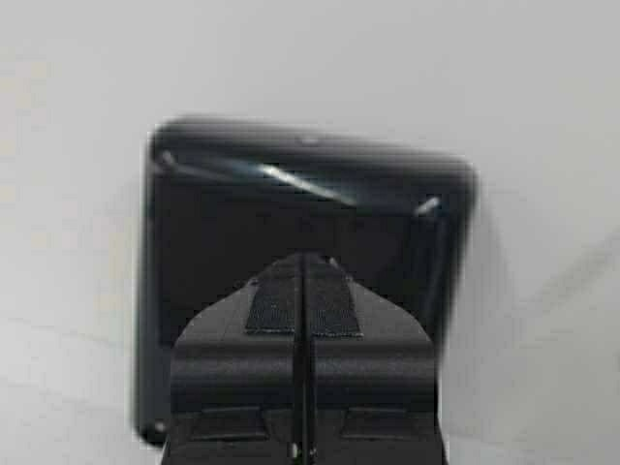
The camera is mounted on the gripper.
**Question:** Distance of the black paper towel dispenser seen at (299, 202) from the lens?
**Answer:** 53.8 centimeters

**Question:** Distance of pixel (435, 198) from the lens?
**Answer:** 53.5 centimeters

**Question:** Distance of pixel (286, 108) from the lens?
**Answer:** 67.7 centimeters

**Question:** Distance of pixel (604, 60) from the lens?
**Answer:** 59.3 centimeters

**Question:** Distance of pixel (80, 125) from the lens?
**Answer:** 73.8 centimeters

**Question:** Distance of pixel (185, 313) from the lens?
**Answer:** 58.6 centimeters

